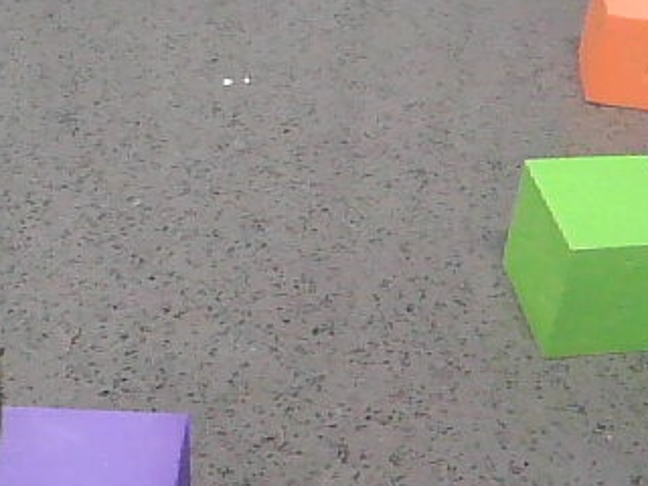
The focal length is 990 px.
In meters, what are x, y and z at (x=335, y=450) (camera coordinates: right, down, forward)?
(0.005, 0.078, 0.388)

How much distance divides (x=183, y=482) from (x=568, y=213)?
18.8 cm

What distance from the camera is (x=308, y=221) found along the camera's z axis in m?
0.487

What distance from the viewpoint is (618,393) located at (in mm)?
416

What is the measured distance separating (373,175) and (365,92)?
3.22 inches

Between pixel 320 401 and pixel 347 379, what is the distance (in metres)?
0.015

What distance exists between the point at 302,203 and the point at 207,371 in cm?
11.6

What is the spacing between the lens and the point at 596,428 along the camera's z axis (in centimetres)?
40.2

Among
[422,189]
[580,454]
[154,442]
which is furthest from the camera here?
[422,189]

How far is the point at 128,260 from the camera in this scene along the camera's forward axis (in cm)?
46.0

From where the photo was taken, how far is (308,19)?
0.642 metres

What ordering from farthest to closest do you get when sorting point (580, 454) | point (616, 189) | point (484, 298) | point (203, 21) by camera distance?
point (203, 21), point (484, 298), point (616, 189), point (580, 454)

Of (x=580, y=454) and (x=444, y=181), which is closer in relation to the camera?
(x=580, y=454)

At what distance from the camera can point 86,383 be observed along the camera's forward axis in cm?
40.6

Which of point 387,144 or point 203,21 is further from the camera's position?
point 203,21

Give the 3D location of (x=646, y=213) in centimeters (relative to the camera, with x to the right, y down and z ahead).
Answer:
(13.4, -1.2, 40.8)

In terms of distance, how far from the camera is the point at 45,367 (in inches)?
16.19

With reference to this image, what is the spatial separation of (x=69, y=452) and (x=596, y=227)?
21.6 centimetres

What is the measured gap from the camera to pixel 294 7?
2.148 ft

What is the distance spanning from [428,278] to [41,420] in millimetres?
200

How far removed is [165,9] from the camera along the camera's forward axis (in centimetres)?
64.1

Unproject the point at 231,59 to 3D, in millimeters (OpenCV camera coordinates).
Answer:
(-56, -111, 598)

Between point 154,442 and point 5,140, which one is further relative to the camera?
point 5,140
